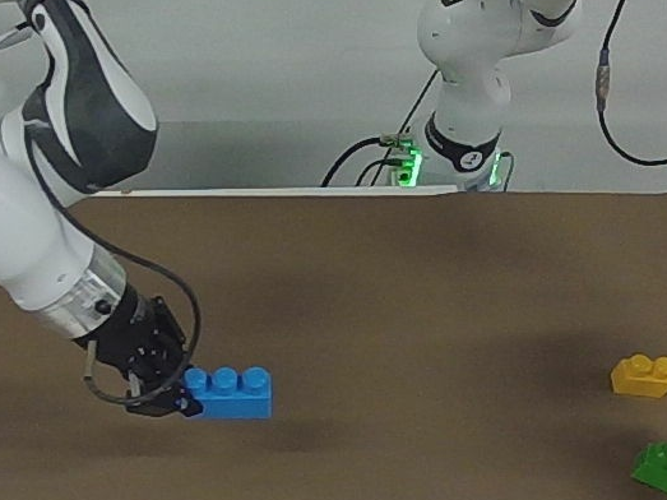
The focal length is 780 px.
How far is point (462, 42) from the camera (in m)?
1.116
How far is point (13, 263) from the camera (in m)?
0.620
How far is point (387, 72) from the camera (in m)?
1.819
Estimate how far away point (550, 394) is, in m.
1.031
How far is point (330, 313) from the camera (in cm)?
110.8
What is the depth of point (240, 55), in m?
1.766
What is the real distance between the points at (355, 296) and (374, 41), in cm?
87.8
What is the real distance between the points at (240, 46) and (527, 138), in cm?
78.6
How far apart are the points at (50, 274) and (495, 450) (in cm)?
62.3
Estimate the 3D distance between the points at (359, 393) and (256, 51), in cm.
102.8
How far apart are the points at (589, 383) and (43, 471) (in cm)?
72.2
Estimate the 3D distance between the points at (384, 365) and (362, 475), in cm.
16.9
